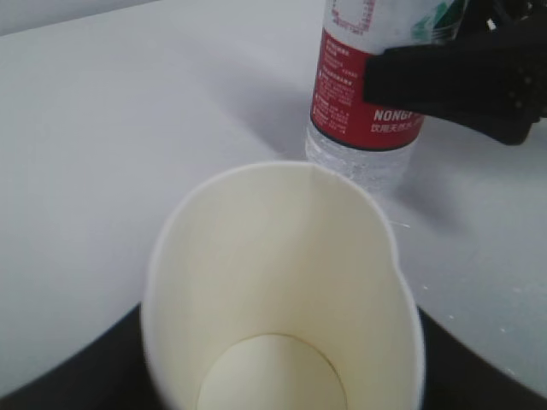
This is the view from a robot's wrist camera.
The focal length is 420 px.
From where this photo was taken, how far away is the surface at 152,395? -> roughly 0.092 meters
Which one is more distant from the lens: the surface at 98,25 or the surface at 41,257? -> the surface at 98,25
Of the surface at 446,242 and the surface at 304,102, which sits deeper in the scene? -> the surface at 304,102
